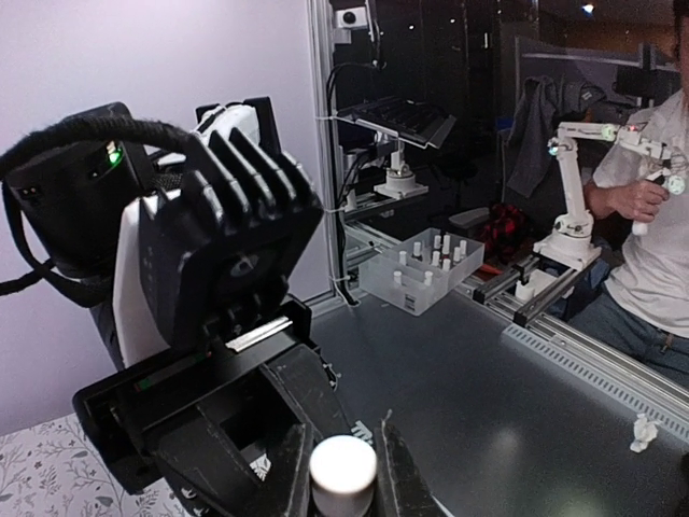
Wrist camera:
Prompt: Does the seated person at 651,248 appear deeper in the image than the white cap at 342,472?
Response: yes

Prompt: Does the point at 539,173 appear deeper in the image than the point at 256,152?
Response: yes

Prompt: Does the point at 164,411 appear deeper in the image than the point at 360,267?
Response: no

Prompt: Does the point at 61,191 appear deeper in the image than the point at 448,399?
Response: no

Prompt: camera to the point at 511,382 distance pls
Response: 53.2cm

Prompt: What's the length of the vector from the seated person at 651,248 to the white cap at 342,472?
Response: 91.5cm

